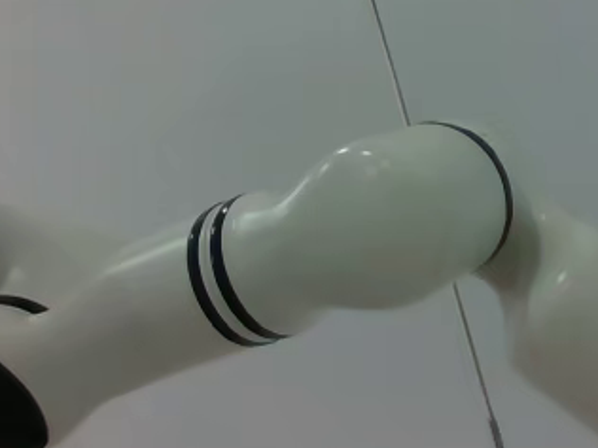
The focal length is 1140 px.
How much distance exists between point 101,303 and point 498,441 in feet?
1.544

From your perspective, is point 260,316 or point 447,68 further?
point 447,68

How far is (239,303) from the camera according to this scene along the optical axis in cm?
48.5

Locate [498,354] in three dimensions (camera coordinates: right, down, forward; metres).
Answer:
(0.157, 0.103, 0.895)

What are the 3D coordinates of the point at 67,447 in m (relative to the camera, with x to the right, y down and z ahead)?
(-0.177, 0.171, 0.908)

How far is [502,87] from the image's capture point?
0.907 meters

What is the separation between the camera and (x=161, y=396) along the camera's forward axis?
2.971 feet

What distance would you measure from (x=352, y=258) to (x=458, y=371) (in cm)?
47.1

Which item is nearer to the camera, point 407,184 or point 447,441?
point 407,184

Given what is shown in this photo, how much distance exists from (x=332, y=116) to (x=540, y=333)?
0.474 meters

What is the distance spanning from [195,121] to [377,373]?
0.244 m

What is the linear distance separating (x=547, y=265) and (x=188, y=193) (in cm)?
48.4

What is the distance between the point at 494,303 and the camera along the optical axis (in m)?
0.899

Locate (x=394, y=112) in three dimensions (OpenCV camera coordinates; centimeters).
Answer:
(7.6, -8.9, 90.8)

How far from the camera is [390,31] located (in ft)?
2.997

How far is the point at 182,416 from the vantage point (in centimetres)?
90.3

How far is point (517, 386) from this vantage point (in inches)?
35.00

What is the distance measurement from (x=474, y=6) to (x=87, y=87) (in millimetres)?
315

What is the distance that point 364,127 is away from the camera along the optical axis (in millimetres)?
907

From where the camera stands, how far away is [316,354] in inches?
35.43

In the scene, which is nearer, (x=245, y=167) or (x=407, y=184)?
(x=407, y=184)
